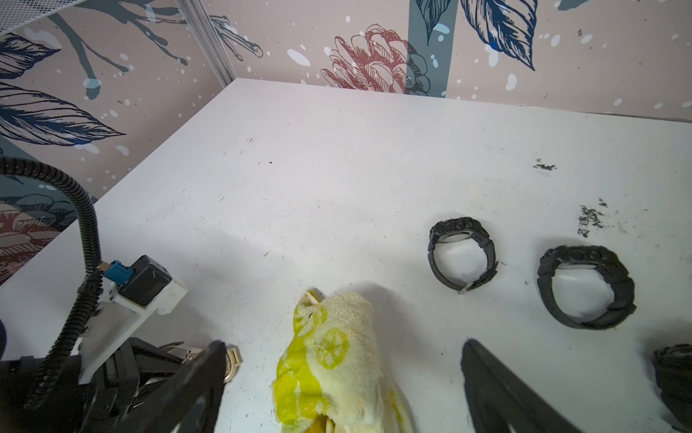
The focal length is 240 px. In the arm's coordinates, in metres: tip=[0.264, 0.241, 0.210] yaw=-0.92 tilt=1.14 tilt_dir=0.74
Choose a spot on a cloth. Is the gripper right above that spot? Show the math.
Cloth: at (335, 393)
Where the gripper would land: (373, 385)
Error right in the image ≈ -0.031 m
Error up in the image ≈ -0.004 m
Image right, in the arm's axes = (cos(yaw), sin(yaw)) = (cos(-0.92), sin(-0.92)) = (0.606, -0.796)
Image up, in the arm's axes = (-sin(yaw), cos(yaw)) = (0.796, 0.606)
Move = error right × image right + error up × image up = -0.031 × (0.606, -0.796) + (-0.004) × (0.796, 0.606) = (-0.022, 0.022) m
Target = tip + move = (0.264, 0.241) + (-0.022, 0.022) = (0.242, 0.263) m
Length of the move = √((-0.022)² + 0.022²) = 0.031 m
Lined up (within 0.02 m)? 0.031 ≥ 0.02, so no
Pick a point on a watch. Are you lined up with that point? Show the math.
Watch: at (597, 256)
Where the gripper would land: (373, 385)
Error right in the image ≈ 0.223 m
Error up in the image ≈ 0.101 m
Image right, in the arm's axes = (cos(yaw), sin(yaw)) = (cos(-0.92), sin(-0.92)) = (0.606, -0.796)
Image up, in the arm's axes = (-sin(yaw), cos(yaw)) = (0.796, 0.606)
Move = error right × image right + error up × image up = 0.223 × (0.606, -0.796) + 0.101 × (0.796, 0.606) = (0.216, -0.116) m
Target = tip + move = (0.264, 0.241) + (0.216, -0.116) = (0.480, 0.125) m
Length of the move = √(0.216² + (-0.116)²) = 0.245 m
Lined up (within 0.02 m)? 0.245 ≥ 0.02, so no
